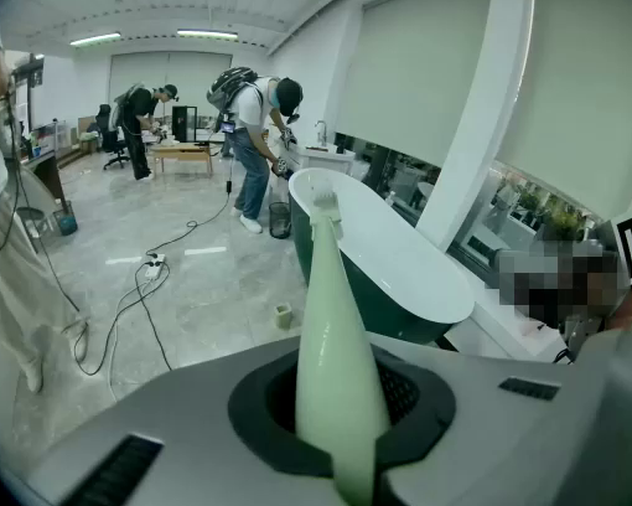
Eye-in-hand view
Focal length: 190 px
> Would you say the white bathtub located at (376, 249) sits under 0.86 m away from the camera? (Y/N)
N.
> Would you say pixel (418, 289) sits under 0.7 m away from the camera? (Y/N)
N.
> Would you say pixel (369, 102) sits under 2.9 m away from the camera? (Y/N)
Y.
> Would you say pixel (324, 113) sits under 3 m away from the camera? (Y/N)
Y.
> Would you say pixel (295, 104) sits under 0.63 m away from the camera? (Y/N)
N.
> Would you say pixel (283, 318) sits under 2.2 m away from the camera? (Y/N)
Y.
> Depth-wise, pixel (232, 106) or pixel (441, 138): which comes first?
pixel (441, 138)
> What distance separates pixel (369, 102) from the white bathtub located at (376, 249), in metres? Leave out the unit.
1.395
